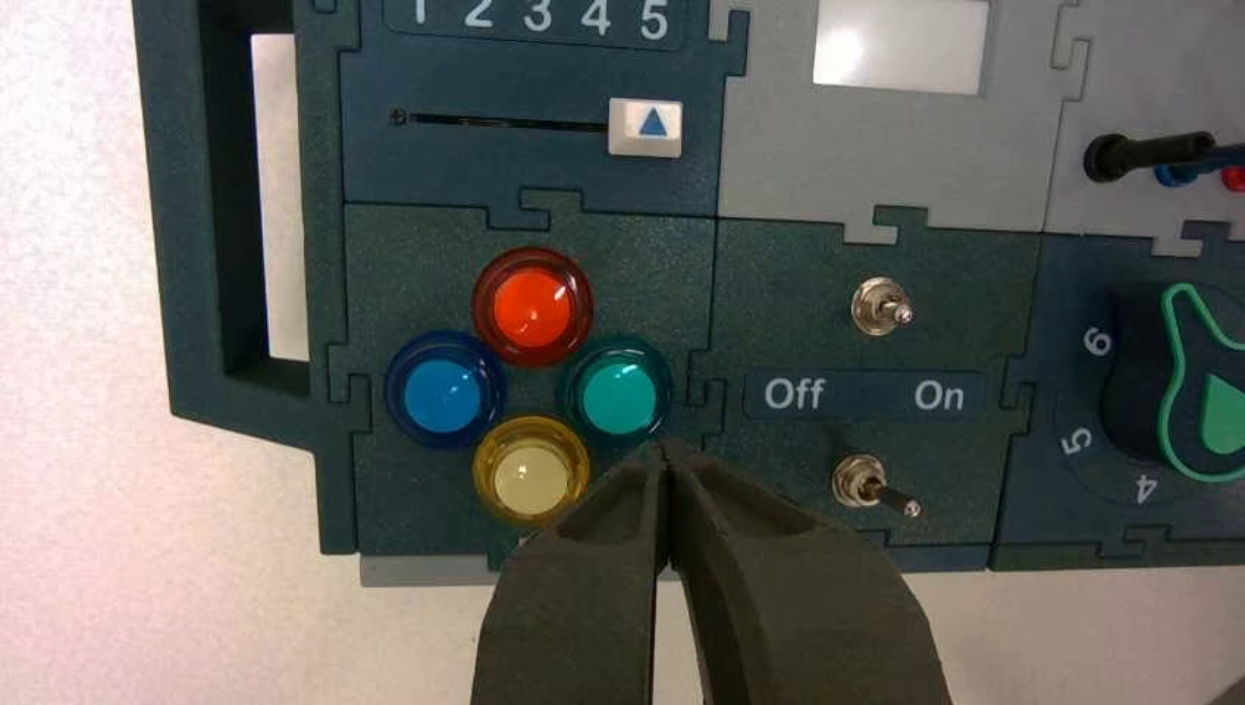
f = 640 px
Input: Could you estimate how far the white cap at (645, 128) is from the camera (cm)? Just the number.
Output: 15.5
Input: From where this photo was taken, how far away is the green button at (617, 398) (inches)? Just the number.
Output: 6.8
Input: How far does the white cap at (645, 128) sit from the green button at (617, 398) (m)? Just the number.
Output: 0.070
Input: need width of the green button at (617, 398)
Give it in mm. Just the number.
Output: 28
